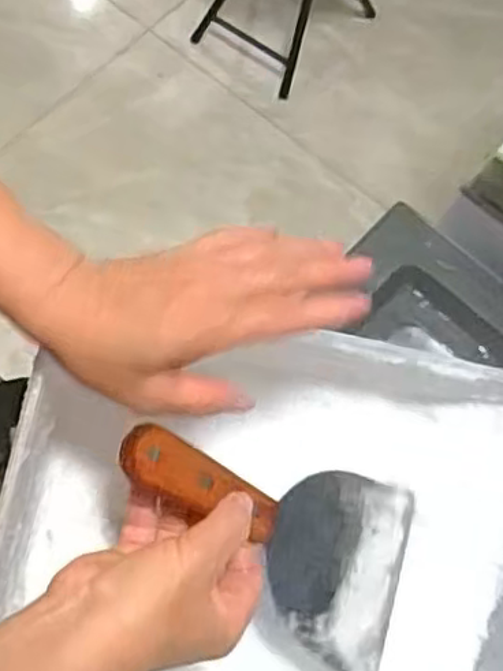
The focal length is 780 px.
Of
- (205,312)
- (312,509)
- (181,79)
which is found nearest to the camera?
(205,312)

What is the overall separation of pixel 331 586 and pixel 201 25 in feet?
4.30

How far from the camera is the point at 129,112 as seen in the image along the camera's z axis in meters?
1.42

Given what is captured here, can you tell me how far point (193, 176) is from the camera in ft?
4.53

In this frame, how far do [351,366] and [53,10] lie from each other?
4.468 ft

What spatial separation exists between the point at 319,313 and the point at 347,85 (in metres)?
1.25

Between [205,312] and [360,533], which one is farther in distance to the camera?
[360,533]

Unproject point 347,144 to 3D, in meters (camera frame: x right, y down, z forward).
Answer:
(0.194, -0.395, 1.593)

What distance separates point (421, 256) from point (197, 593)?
0.33m

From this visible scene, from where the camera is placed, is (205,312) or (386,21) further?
(386,21)

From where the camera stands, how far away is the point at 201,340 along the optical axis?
0.37 m

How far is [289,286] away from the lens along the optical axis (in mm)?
394

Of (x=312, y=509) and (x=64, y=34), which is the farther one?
(x=64, y=34)

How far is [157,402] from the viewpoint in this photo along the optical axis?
38.3 cm

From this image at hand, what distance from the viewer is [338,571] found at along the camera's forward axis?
470 mm

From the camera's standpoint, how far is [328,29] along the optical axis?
59.94 inches

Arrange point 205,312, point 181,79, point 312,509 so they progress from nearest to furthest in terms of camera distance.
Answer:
point 205,312 < point 312,509 < point 181,79

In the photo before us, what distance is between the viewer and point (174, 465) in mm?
405

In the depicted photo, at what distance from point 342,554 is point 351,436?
0.259ft

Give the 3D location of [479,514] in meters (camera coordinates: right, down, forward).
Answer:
(0.136, 0.106, 0.513)

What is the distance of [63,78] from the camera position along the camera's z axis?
59.85 inches

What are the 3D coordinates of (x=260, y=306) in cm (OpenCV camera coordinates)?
(0.3, -1.5, 38.2)

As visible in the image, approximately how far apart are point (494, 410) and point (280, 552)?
0.16 metres
